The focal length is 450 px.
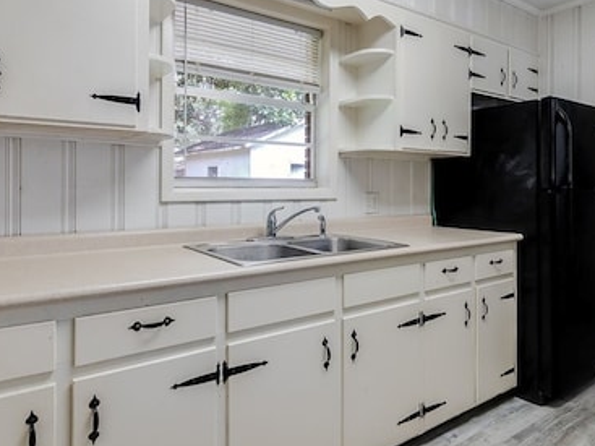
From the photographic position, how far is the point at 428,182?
9.52 feet

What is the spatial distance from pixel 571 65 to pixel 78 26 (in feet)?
10.6

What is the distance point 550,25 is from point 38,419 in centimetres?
385

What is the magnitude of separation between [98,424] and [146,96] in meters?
1.02

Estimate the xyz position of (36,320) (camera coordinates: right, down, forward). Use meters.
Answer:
(-0.65, 0.24, 1.15)

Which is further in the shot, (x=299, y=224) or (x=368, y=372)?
(x=299, y=224)

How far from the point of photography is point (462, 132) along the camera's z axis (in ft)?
8.50

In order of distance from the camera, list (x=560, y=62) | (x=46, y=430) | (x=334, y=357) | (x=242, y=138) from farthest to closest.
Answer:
(x=560, y=62)
(x=242, y=138)
(x=334, y=357)
(x=46, y=430)

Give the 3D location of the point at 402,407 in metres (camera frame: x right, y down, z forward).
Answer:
(0.46, 0.78, 1.98)

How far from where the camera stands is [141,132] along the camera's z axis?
1557 mm

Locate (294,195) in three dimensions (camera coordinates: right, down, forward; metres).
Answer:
(-0.01, -0.15, 2.30)

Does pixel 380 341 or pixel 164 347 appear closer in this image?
pixel 164 347

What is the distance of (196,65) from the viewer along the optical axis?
80.3 inches

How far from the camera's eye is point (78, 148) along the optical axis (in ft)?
5.55

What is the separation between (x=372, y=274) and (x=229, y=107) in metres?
1.08

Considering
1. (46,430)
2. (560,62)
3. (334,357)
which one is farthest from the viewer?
(560,62)

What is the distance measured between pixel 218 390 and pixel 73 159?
993 mm

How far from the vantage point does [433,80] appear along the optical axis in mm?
2456

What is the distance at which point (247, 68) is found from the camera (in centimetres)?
220

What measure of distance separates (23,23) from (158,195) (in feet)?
2.61

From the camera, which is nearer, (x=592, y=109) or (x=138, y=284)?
(x=138, y=284)

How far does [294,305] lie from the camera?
1.60 m

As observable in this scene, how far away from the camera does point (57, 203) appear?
1.67 m
